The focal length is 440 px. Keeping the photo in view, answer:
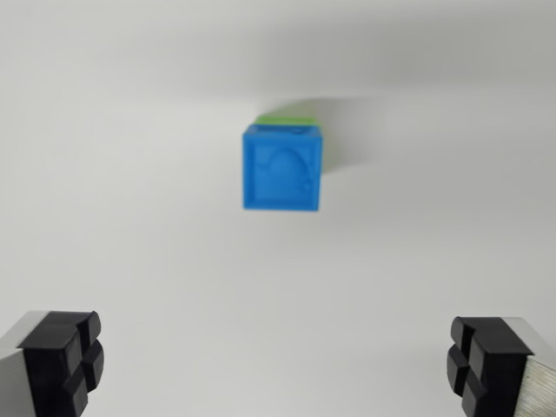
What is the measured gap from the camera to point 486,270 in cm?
43.4

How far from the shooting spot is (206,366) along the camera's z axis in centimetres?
47.2

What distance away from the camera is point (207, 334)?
18.11 inches

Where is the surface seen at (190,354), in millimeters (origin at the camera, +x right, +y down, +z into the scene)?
(-100, 154, 468)

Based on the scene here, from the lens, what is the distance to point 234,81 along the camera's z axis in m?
0.385

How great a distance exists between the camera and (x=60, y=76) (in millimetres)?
386

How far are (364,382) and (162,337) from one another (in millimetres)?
221

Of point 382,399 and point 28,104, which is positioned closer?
point 28,104

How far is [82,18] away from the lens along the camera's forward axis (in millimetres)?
372

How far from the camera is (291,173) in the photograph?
0.303 m

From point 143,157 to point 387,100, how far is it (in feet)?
0.743

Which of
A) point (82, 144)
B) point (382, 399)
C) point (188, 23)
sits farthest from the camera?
point (382, 399)

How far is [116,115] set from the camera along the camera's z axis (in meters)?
0.395

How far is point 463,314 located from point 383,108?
8.88 inches

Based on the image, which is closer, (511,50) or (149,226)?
(511,50)

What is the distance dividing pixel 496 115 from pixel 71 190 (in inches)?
15.48

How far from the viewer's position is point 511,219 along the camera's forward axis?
418 mm

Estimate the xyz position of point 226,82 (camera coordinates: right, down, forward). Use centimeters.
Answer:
(-5.1, -11.1, 38.5)

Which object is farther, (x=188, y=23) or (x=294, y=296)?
(x=294, y=296)

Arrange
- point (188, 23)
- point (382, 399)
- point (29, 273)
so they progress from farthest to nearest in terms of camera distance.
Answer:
point (382, 399) → point (29, 273) → point (188, 23)

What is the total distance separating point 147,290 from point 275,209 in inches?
8.13

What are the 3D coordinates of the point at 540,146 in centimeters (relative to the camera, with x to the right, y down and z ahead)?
(22.9, -5.7, 39.7)

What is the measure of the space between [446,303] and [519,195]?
126mm
